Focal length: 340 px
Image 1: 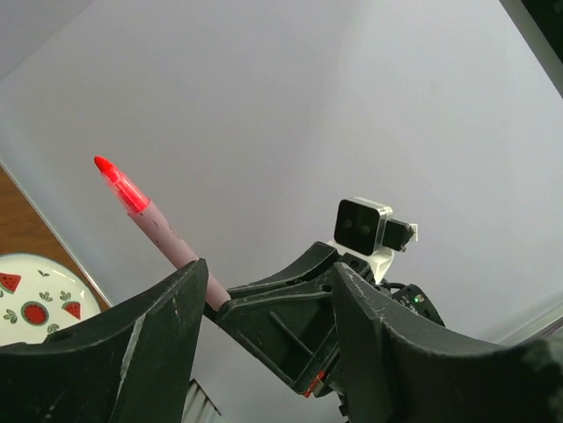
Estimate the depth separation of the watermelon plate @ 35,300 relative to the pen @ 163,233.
37.3 centimetres.
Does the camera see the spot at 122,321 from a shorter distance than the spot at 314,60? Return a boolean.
True
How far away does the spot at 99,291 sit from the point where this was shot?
68.6 centimetres.
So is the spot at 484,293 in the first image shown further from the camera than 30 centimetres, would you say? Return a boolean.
True
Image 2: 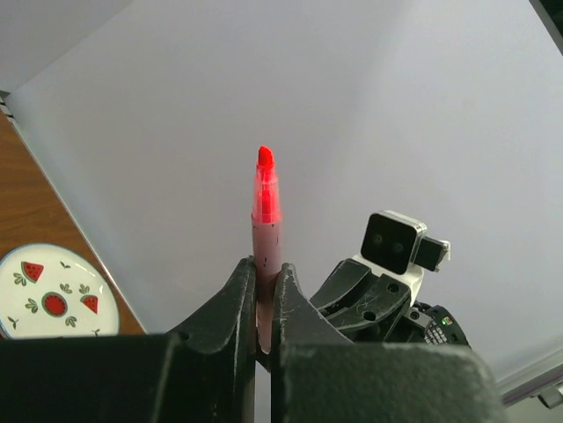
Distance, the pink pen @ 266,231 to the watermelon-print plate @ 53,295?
53.4 centimetres.
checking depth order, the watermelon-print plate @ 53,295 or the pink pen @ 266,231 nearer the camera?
The pink pen.
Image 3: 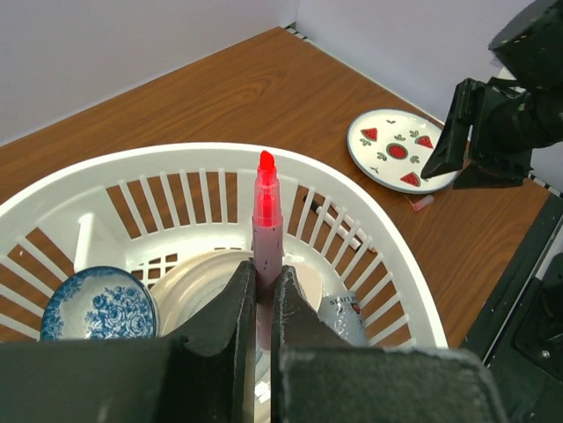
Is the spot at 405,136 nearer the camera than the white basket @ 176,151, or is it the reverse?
The white basket @ 176,151.
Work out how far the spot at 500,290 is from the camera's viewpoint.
49.9 centimetres.
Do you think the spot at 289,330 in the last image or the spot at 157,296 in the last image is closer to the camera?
The spot at 289,330 in the last image.
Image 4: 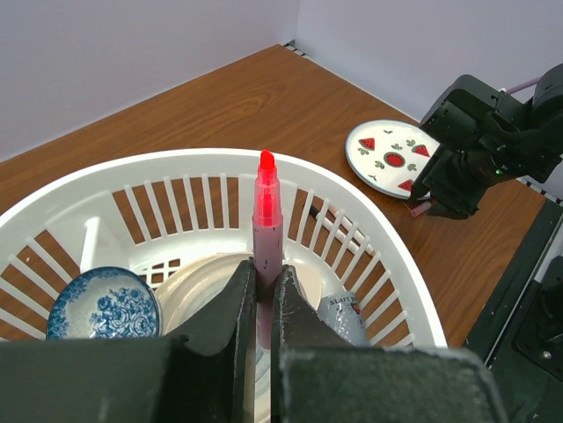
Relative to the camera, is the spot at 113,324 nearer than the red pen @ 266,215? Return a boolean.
False
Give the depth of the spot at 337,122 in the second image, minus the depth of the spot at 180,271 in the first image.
52.8 centimetres.
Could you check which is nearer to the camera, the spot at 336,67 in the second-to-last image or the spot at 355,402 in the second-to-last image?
The spot at 355,402 in the second-to-last image.
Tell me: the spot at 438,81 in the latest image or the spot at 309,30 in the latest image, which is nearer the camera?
The spot at 438,81 in the latest image.
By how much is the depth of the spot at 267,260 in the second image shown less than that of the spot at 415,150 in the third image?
50.8 centimetres.
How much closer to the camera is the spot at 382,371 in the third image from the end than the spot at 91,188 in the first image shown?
67.6 centimetres.
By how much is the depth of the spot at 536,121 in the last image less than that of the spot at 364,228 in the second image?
34.8 centimetres.
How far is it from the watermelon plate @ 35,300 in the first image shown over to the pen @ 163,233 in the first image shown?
51.4 centimetres.
